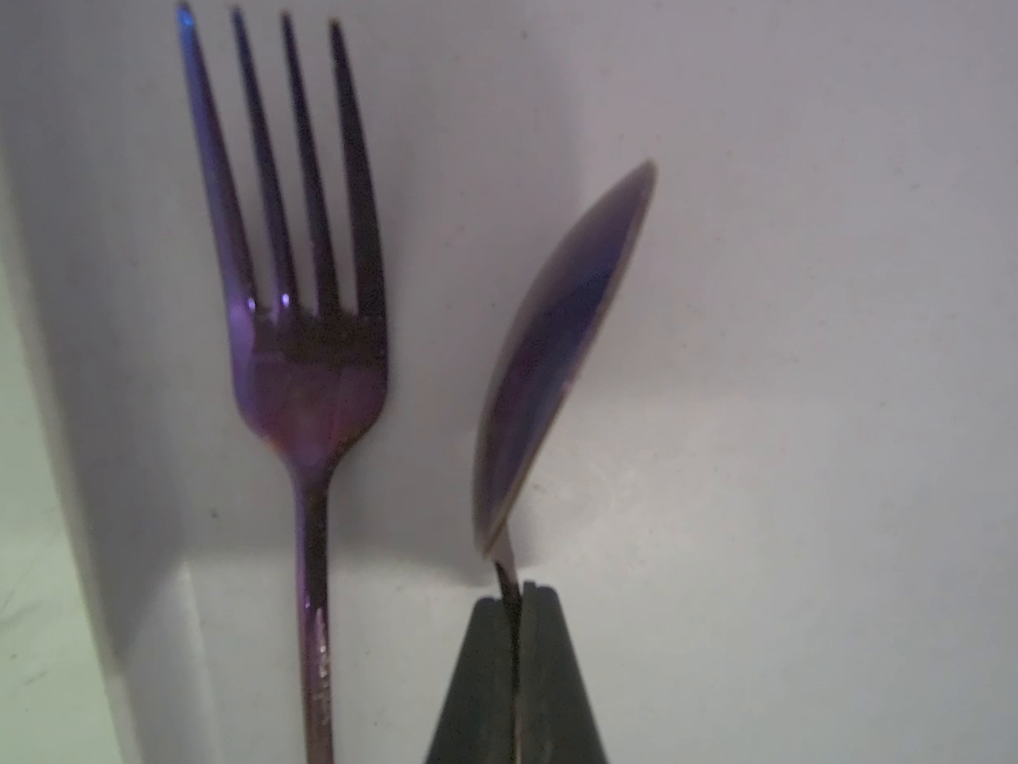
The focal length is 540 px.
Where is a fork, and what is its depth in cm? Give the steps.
Location: (309, 358)
Edge pixels: (237, 398), (386, 375)
Apparent size = √((386 − 237)² + (398 − 375)²) = 151 px
Physical size ≈ 2.3 cm
Depth = focal length × physical size ÷ apparent size = 540 × 2.3 ÷ 151 = 8.2 cm
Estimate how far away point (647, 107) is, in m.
0.083
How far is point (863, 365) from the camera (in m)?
0.101
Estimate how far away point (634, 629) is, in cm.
11.3
